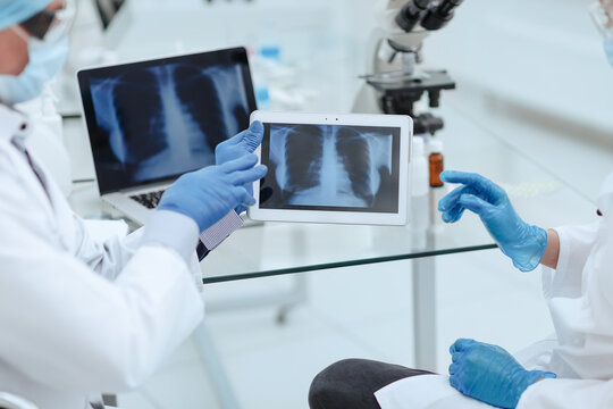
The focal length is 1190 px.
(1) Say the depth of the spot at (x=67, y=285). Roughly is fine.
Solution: roughly 1.4 m
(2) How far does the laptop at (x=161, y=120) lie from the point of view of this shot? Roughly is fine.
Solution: roughly 2.1 m
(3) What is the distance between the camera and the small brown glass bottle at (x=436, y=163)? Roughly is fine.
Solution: roughly 2.1 m
